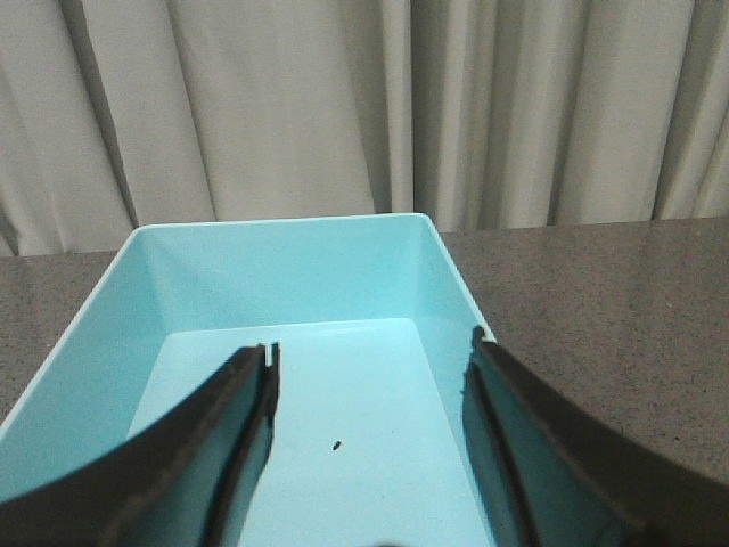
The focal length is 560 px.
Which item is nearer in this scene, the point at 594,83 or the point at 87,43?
the point at 87,43

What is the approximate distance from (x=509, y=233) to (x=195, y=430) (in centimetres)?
62.7

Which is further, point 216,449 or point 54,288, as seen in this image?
point 54,288

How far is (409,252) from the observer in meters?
0.47

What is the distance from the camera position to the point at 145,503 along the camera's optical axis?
64 millimetres

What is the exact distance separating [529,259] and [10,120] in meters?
0.56

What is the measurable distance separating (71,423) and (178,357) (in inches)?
5.93

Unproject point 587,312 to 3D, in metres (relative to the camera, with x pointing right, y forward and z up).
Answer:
(0.203, 0.513, -0.059)

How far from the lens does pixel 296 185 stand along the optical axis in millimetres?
640

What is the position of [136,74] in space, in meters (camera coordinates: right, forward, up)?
(-0.224, 0.551, 0.170)

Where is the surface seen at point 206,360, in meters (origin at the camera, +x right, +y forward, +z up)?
(-0.129, 0.454, -0.091)

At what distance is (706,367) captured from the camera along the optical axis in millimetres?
438

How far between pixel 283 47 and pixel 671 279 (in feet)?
1.49

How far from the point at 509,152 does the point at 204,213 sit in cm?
36.8

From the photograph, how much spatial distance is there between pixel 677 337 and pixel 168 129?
518 mm

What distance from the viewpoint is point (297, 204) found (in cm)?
65.1

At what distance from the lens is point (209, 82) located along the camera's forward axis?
60.0cm

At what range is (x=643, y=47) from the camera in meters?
0.62

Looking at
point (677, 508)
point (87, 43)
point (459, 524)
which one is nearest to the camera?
point (677, 508)

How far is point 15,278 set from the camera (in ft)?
1.94

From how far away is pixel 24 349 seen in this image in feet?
1.57

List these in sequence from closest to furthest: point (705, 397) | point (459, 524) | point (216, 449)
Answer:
1. point (216, 449)
2. point (459, 524)
3. point (705, 397)
